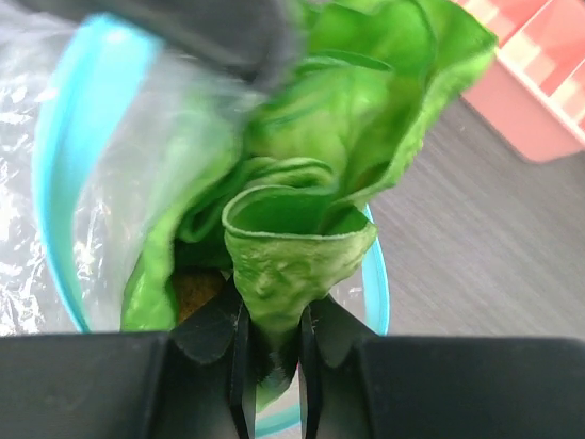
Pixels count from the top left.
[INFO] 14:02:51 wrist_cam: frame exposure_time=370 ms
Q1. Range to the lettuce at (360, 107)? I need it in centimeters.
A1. ~12.3cm

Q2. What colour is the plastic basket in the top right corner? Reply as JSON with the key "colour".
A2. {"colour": "pink"}

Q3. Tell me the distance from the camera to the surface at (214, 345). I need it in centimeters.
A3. ~7.4cm

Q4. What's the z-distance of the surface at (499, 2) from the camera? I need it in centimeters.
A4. ~43.5cm

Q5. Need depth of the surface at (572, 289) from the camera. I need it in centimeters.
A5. ~41.0cm

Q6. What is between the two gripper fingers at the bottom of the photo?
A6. A leafy vegetable

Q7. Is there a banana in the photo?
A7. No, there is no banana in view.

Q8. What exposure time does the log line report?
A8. The log line reports an exposure time of 370 ms.

